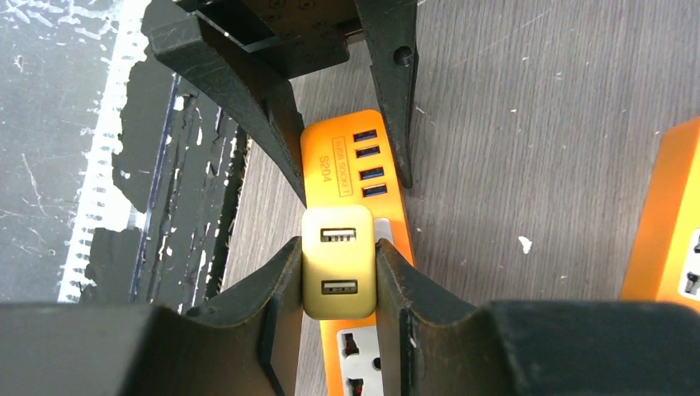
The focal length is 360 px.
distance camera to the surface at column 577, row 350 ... 1.2in
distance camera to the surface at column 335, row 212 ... 4.9in
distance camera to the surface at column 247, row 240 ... 9.9in
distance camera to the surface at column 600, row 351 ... 1.2in
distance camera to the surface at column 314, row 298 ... 4.8in
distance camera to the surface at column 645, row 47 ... 8.2in
